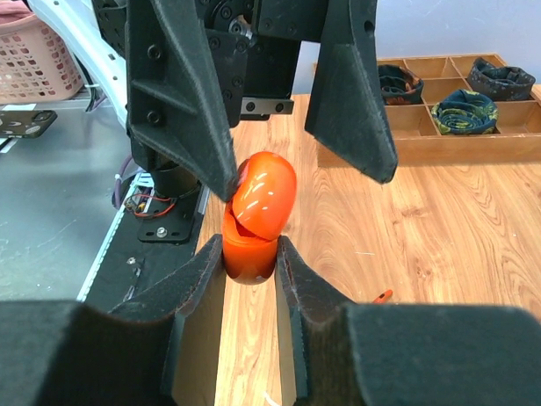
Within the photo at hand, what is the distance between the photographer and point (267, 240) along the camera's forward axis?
0.392 ft

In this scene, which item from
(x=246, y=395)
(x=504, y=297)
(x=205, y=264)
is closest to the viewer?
(x=205, y=264)

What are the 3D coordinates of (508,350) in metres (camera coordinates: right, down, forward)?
(0.022, 0.014, 0.032)

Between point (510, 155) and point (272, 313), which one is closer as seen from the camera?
point (272, 313)

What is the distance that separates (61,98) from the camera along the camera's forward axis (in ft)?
2.347

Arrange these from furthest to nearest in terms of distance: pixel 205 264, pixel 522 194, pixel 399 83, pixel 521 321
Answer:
pixel 399 83 → pixel 522 194 → pixel 205 264 → pixel 521 321

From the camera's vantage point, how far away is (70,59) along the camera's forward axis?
69.3 cm

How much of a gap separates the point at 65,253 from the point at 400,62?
654 mm

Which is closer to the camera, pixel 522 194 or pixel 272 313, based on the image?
pixel 272 313

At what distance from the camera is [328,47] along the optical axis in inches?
7.20

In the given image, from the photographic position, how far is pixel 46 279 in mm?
417

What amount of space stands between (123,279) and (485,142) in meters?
0.520

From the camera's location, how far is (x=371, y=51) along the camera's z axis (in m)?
0.171

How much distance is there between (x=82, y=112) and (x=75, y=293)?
447 mm

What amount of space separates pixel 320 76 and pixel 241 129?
0.437 metres

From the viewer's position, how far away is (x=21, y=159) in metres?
0.598

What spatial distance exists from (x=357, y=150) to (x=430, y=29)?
59.8 cm

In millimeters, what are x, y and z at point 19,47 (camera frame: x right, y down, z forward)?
(-473, -294, 629)

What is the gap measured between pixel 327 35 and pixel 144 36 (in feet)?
0.313

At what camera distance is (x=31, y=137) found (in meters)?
0.632

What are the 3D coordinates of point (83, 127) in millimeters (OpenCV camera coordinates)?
(-364, -146, 655)

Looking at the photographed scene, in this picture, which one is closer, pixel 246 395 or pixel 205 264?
pixel 205 264

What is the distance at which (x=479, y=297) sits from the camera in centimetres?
36.8
